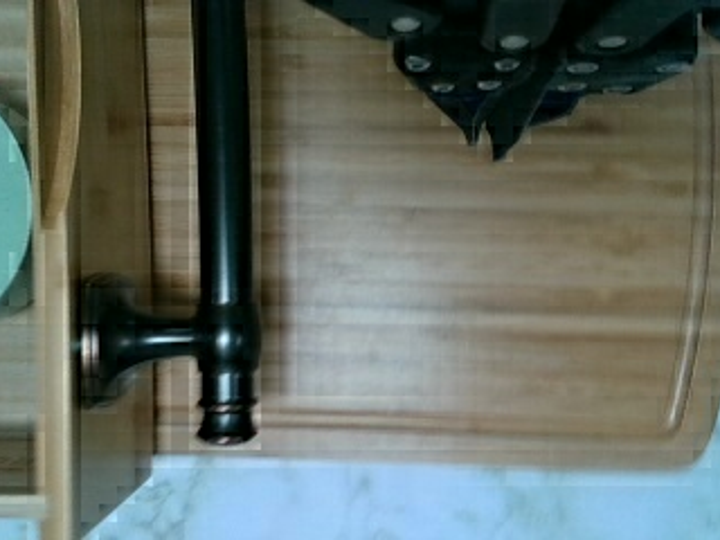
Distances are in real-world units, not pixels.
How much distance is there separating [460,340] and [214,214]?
0.454 ft

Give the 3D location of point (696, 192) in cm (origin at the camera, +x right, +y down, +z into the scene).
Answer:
(16.2, -3.7, 33.7)

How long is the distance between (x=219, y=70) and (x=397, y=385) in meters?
0.170

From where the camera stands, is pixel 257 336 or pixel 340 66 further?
pixel 340 66

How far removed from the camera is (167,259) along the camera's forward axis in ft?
1.119

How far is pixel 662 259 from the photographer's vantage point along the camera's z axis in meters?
0.338

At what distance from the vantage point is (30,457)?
0.301m

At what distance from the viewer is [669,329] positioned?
1.111ft

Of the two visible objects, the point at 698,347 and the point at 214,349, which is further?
the point at 698,347

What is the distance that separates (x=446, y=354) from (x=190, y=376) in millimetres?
128

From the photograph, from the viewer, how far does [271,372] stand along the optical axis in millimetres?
345

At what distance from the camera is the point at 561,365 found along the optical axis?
13.41 inches

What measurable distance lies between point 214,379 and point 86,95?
0.121 m

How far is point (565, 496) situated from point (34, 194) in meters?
0.281

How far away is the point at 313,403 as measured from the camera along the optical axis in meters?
0.345

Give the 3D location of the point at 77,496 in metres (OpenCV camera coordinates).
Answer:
(-0.104, 0.083, 0.256)

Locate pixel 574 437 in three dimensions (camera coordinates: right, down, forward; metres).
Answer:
(0.105, 0.082, 0.343)

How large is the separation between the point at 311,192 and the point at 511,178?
0.098 meters

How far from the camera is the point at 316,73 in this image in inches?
13.46

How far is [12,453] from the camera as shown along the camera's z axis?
307 millimetres
